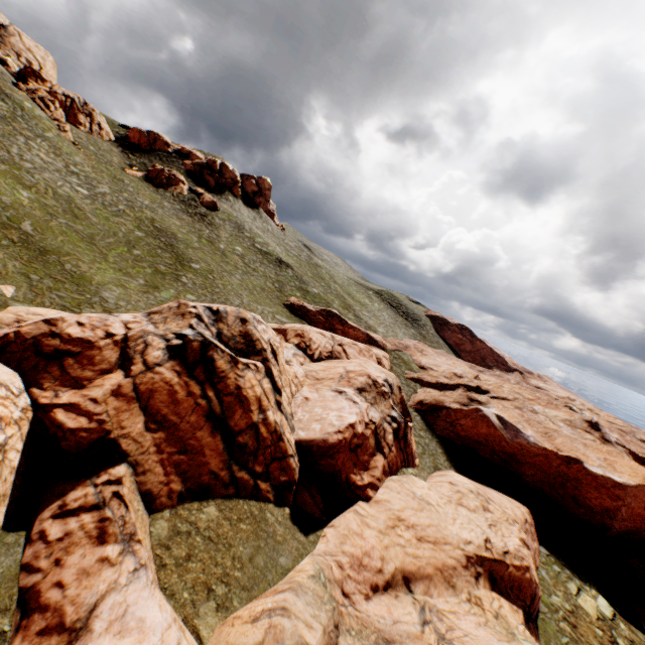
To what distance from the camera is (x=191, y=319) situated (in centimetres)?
2011

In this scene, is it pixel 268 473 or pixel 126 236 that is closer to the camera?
pixel 268 473

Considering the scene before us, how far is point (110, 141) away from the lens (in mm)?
56781

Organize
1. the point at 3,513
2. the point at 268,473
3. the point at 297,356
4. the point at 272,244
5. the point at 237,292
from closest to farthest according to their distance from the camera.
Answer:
the point at 3,513 < the point at 268,473 < the point at 297,356 < the point at 237,292 < the point at 272,244

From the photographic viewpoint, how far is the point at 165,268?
34156mm

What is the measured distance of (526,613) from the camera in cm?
2039

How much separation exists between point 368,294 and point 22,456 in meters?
69.4

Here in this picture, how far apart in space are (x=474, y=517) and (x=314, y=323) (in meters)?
29.4

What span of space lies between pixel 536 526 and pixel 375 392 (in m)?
23.2

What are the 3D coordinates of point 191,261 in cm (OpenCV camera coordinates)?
(-1558, -728, 3850)

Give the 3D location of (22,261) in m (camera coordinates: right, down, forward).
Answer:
(-21.28, -4.33, 22.89)

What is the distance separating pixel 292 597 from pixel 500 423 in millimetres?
32198

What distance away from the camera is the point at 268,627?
1252 centimetres

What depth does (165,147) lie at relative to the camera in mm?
61812

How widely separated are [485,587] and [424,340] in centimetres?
5405

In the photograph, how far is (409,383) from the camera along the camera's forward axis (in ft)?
153

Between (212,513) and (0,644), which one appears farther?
(212,513)

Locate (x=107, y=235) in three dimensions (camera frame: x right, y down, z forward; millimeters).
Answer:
(-21996, -8912, 32969)

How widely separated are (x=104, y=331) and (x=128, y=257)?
59.8ft

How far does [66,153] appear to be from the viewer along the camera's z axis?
4034 cm

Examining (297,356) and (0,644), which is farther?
(297,356)

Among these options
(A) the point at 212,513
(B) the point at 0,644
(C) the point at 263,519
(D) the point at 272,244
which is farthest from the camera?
(D) the point at 272,244

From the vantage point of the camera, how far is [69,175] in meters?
37.4
